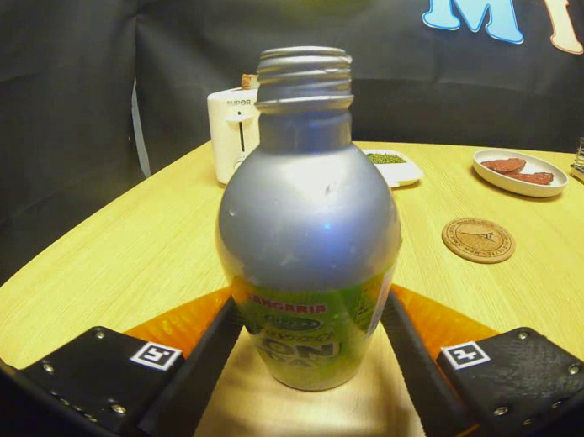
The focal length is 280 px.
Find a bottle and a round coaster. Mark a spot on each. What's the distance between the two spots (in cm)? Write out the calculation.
Bottle: pixel (308, 222), depth ≈ 7.5 cm
Round coaster: pixel (476, 239), depth ≈ 26.7 cm
Gap across the image ≈ 19.5 cm
Depth gap = 26.7 − 7.5 = 19.2 cm
Distance = √(gap across the image² + depth gap²) = √(19.5² + 19.2²) = 27.4 cm
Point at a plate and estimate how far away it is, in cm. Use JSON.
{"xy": [510, 184], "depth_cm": 35.0}
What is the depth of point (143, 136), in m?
0.77
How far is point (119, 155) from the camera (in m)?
0.68
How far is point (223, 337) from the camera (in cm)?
10.1
